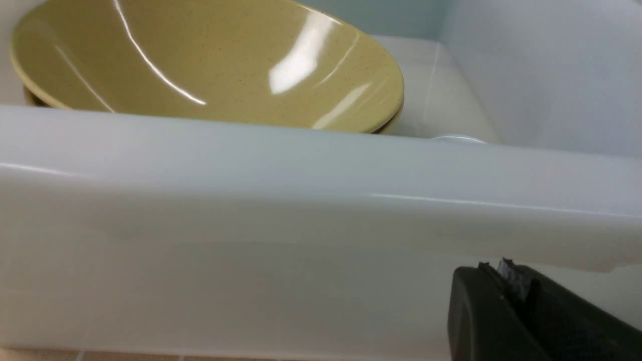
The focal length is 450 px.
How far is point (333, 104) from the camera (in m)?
0.33
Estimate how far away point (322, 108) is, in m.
0.33
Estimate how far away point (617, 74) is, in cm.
28.6
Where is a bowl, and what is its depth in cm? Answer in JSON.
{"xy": [210, 60], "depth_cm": 35.0}
